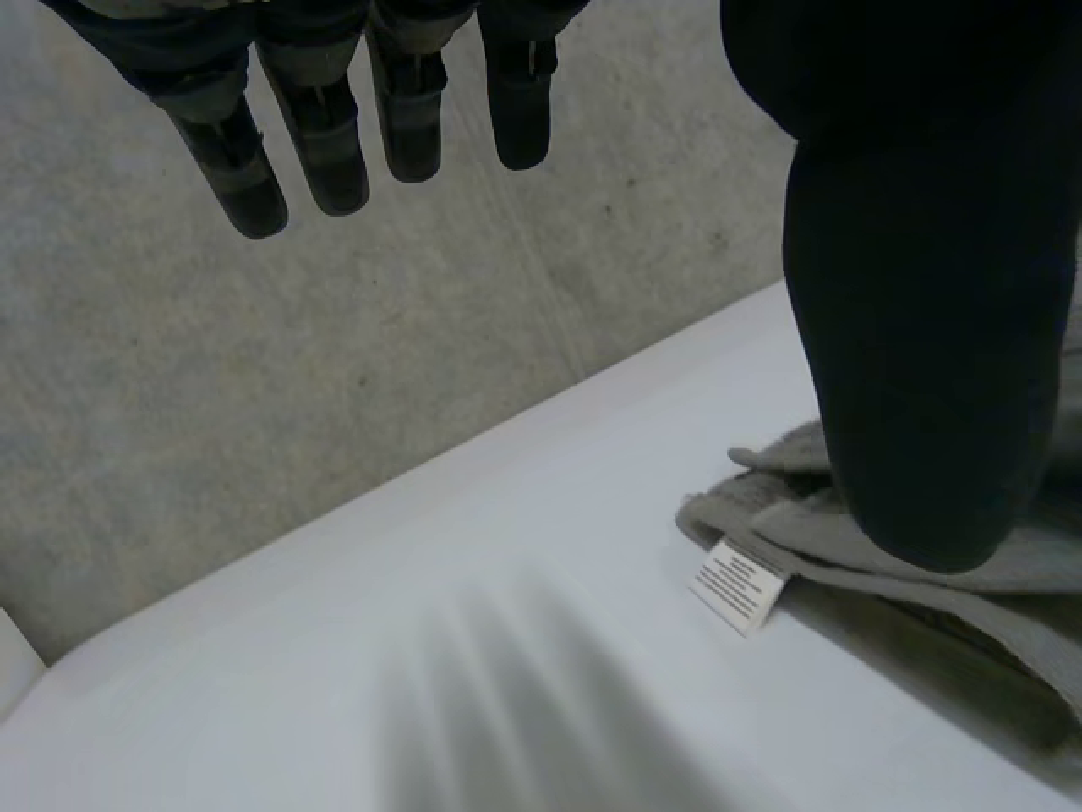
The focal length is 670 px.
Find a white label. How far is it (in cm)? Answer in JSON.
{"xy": [734, 584], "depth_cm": 25.8}
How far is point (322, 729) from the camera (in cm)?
29.4
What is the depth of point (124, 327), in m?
0.577
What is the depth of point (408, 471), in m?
0.668
